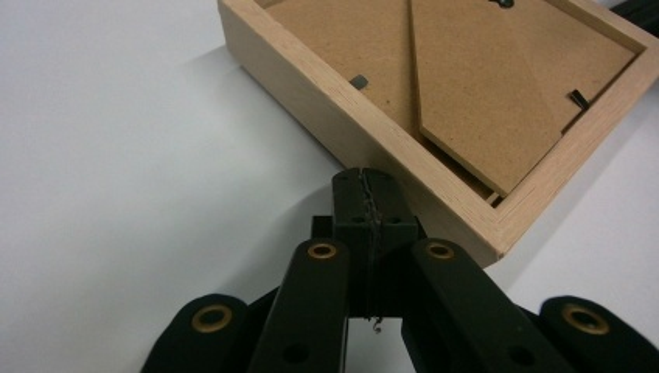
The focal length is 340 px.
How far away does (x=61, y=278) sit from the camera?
0.395 feet

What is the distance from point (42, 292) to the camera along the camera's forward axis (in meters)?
0.118

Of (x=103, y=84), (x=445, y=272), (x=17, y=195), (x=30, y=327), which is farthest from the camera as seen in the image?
(x=103, y=84)

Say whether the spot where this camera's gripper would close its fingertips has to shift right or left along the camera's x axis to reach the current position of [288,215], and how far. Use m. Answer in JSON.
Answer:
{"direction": "left", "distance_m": 0.027}

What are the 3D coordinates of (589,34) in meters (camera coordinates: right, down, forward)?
(0.154, -0.090, 0.198)

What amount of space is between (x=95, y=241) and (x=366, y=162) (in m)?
0.108

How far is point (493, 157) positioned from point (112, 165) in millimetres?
161

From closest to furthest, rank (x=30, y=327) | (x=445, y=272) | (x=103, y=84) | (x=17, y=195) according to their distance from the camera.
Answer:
(x=445, y=272) → (x=30, y=327) → (x=17, y=195) → (x=103, y=84)

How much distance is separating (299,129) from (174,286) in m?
0.087

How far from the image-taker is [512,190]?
0.417ft

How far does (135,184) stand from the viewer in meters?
0.140

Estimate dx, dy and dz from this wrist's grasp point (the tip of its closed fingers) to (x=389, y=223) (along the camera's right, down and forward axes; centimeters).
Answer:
(0.5, 0.1, -3.4)

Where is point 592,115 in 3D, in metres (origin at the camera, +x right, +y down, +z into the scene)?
(0.122, -0.033, 0.155)

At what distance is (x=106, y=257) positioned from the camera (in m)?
0.125

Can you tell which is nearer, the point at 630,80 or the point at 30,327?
the point at 30,327

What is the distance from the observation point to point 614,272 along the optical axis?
5.82 inches

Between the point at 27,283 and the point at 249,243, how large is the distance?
7.8 cm

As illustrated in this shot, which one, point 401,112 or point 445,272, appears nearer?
point 445,272

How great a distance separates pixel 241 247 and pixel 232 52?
102mm

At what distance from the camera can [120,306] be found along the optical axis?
118 mm

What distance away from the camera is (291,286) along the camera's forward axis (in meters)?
0.062

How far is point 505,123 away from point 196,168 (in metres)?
0.139

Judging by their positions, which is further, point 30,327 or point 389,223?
point 30,327

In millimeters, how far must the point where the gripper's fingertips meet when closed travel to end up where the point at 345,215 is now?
31

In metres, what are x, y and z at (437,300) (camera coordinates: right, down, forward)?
(0.019, 0.021, 0.061)

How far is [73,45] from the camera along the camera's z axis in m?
0.171

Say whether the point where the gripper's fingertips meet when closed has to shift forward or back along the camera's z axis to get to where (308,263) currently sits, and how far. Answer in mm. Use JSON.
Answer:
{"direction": "back", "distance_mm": 45}
